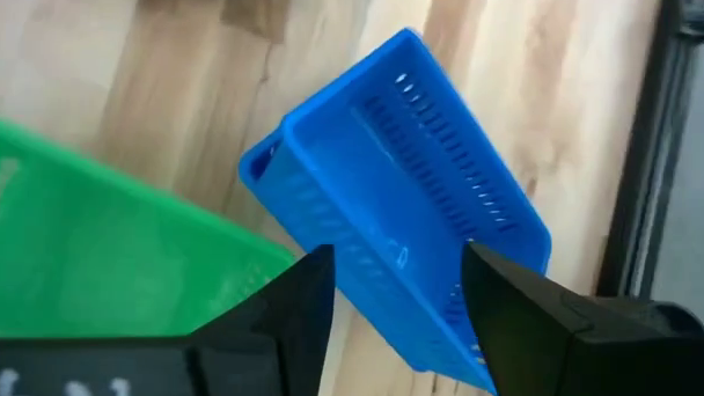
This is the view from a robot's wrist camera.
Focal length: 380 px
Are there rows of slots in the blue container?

Yes, the blue container has rows of small slots.

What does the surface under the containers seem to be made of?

Wood, or something wood-patterned

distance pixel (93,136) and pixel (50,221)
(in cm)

~5.1 cm

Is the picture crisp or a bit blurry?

The picture is a bit blurry, with soft edges and little fine detail.

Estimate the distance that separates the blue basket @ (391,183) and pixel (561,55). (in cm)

~20.6 cm

